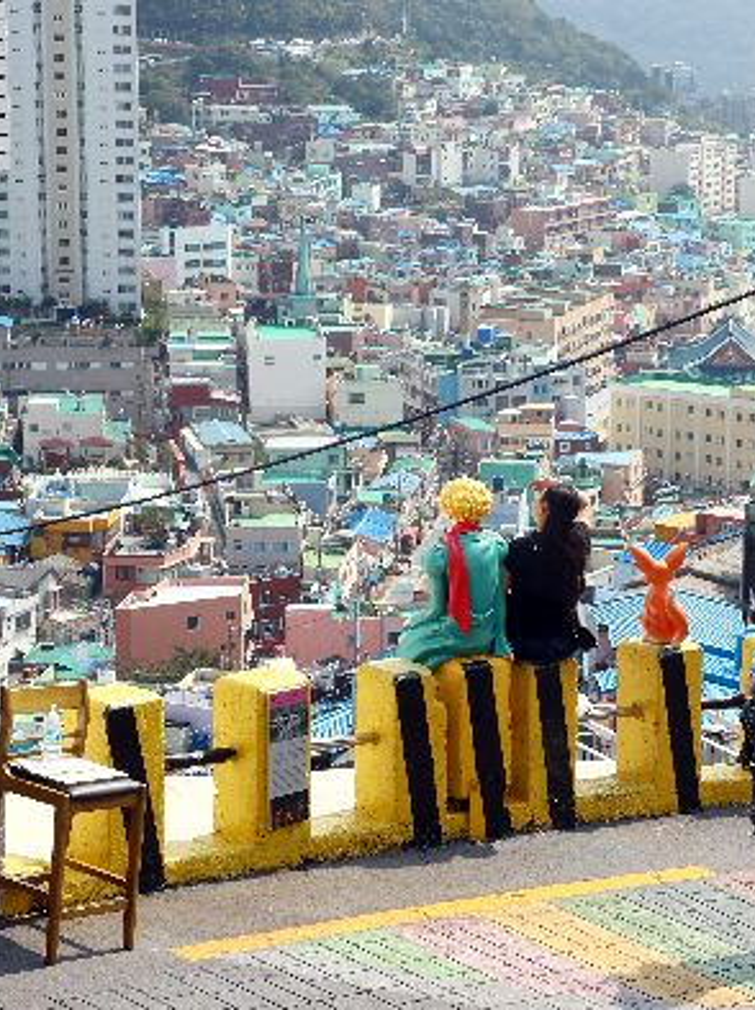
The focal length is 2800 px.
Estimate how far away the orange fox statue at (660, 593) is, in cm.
868.0
